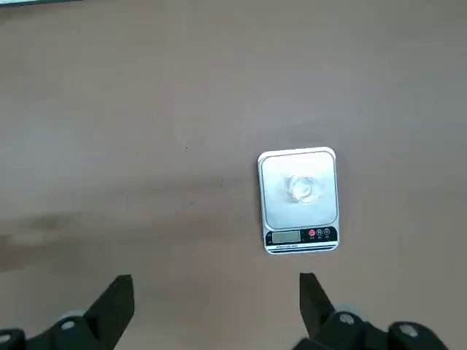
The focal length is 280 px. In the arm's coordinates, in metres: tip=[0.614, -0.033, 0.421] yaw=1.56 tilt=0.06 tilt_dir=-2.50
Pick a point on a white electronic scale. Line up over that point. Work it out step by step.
White electronic scale: pixel (298, 200)
Spot straight below the gripper: (238, 189)
Error right in the image ≈ 0.115 m
Error up in the image ≈ -0.018 m
Image right, in the arm's axes = (cos(yaw), sin(yaw)) = (cos(1.56), sin(1.56)) = (0.011, 1.000)
Image up, in the arm's axes = (-sin(yaw), cos(yaw)) = (-1.000, 0.011)
Move = error right × image right + error up × image up = 0.115 × (0.011, 1.000) + (-0.018) × (-1.000, 0.011) = (0.019, 0.115) m
Target = tip + move = (0.614, -0.033) + (0.019, 0.115) = (0.633, 0.082) m
Length of the move = √(0.019² + 0.115²) = 0.117 m
Lined up before the move (within 0.02 m)? 0.117 ≥ 0.02, so no
